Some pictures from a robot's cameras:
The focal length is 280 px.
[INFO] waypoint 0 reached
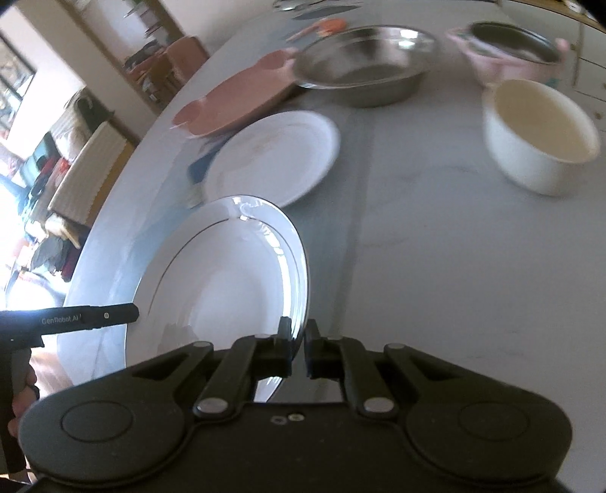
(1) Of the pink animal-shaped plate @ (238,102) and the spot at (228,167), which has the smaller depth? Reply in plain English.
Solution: Of the pink animal-shaped plate @ (238,102) and the spot at (228,167), the lower depth value goes to the spot at (228,167).
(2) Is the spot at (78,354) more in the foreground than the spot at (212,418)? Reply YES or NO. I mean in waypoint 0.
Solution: NO
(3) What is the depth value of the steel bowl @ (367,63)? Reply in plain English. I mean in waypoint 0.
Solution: The depth of the steel bowl @ (367,63) is 13.3 inches.
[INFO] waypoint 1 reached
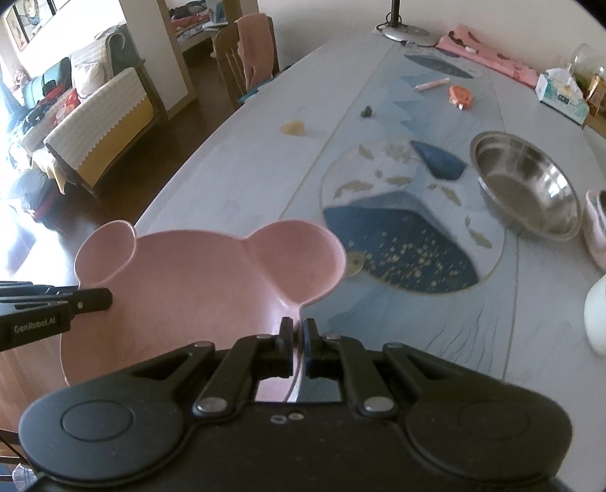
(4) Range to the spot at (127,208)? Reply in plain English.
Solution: The spot at (127,208) has a depth from the camera of 56.4 inches.
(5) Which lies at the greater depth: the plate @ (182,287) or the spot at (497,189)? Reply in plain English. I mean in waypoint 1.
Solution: When the plate @ (182,287) and the spot at (497,189) are compared by camera distance, the farther is the spot at (497,189).
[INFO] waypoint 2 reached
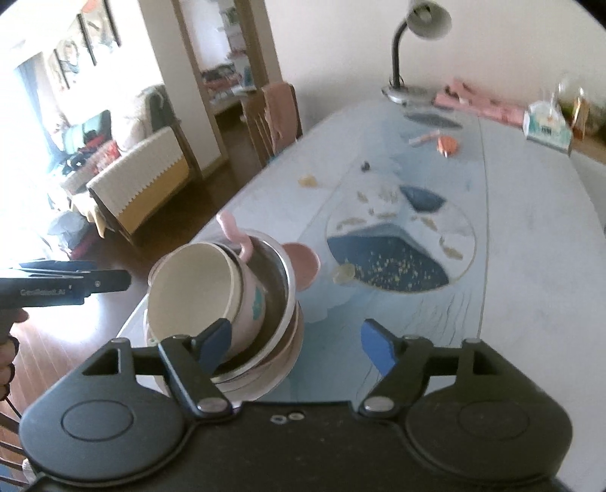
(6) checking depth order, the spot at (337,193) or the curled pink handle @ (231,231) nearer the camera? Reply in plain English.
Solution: When the spot at (337,193) and the curled pink handle @ (231,231) are compared by distance to the camera, the closer is the curled pink handle @ (231,231).
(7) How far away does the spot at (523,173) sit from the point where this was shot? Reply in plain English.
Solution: Relative to the camera, the spot at (523,173) sits at a depth of 19.1 inches.
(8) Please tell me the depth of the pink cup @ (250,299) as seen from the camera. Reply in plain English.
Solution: The pink cup @ (250,299) has a depth from the camera of 10.1 inches.
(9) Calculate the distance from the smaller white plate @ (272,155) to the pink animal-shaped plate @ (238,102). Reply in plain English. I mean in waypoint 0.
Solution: The segment joining the smaller white plate @ (272,155) and the pink animal-shaped plate @ (238,102) has a length of 7.0 inches.
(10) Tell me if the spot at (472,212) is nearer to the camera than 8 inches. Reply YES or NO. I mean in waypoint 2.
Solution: NO
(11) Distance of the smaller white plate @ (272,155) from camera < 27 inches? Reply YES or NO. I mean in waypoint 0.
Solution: YES
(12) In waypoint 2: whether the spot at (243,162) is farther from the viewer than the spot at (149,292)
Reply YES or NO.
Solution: YES
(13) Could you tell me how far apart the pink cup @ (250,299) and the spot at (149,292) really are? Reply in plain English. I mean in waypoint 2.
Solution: Going straight from the pink cup @ (250,299) to the spot at (149,292) covers 4.6 inches.
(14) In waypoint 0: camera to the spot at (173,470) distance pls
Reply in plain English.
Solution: The spot at (173,470) is at a depth of 1.4 inches.
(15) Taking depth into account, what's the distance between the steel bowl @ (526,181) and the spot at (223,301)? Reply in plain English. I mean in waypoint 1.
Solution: The actual distance between the steel bowl @ (526,181) and the spot at (223,301) is close to 17.6 inches.
